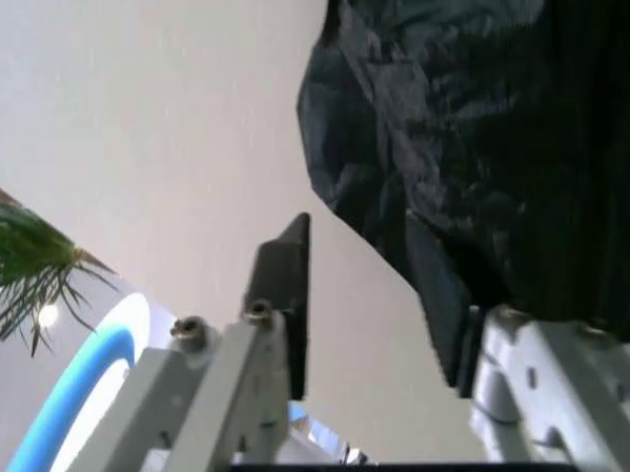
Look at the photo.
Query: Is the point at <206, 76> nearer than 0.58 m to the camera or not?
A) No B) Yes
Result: B) Yes
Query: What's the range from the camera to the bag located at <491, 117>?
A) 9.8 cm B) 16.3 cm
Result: B) 16.3 cm
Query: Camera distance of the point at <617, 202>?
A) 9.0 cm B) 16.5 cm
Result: B) 16.5 cm
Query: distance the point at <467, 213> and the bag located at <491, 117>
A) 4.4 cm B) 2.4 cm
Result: A) 4.4 cm
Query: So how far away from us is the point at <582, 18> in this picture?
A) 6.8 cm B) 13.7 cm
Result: B) 13.7 cm
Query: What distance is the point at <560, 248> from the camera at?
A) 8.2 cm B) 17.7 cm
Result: B) 17.7 cm
